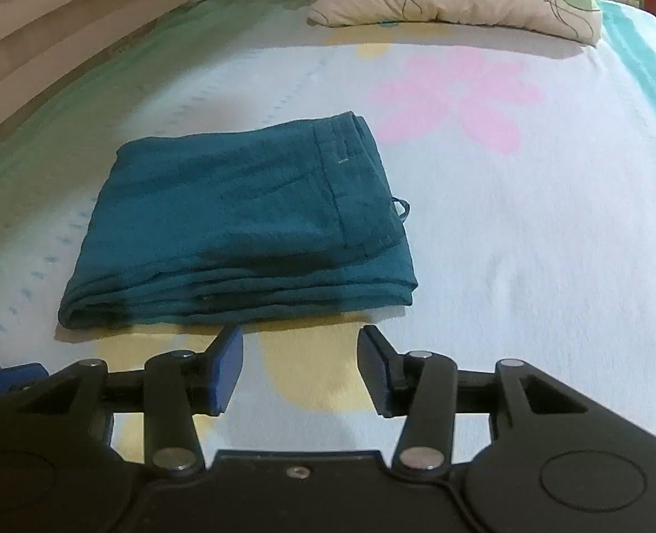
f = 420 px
Okay, the point at (498, 354) versus the point at (491, 80): which one's closer to the camera?
a. the point at (491, 80) b. the point at (498, 354)
b. the point at (498, 354)
Depth of the point at (11, 81) from the viewer?
a. 1018 millimeters b. 592 millimeters
b. 592 millimeters
Depth estimate for the point at (81, 26), please.
a. 727 millimeters b. 394 millimeters
a. 727 millimeters
